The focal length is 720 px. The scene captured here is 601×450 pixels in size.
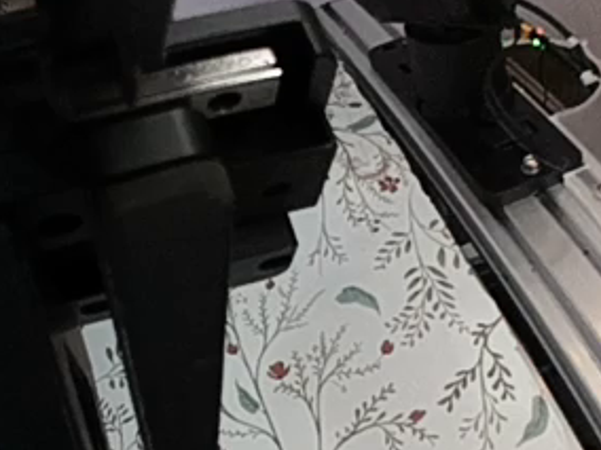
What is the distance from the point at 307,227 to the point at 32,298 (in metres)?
0.347

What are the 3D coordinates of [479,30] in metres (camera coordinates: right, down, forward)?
(0.107, -0.113, 0.407)

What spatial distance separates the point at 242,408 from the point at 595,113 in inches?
11.44

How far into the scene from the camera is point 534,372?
13.00 inches

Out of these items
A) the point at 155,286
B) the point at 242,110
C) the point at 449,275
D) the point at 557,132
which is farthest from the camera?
the point at 557,132

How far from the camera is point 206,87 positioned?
0.113m

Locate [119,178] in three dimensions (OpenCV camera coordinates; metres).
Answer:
(-0.025, -0.007, 0.099)

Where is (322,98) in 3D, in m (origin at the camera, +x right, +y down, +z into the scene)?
(0.004, -0.022, 0.126)

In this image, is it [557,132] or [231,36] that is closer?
[231,36]

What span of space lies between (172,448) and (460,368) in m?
0.262

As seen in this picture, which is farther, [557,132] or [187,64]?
[557,132]

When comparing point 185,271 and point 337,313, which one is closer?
point 185,271

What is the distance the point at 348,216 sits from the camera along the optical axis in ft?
1.436

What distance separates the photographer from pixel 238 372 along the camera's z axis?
372 millimetres

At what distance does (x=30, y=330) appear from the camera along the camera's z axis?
0.095 m

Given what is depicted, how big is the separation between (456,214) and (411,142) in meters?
0.073

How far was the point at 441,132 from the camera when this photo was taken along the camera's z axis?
453mm

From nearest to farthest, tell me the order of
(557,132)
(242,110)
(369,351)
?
(242,110)
(369,351)
(557,132)

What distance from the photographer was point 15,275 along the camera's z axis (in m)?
0.095

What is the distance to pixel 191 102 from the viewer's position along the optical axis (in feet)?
0.371

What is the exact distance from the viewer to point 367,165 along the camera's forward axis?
46.7 centimetres

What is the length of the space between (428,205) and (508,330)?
0.103 metres

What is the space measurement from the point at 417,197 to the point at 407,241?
3.7 centimetres
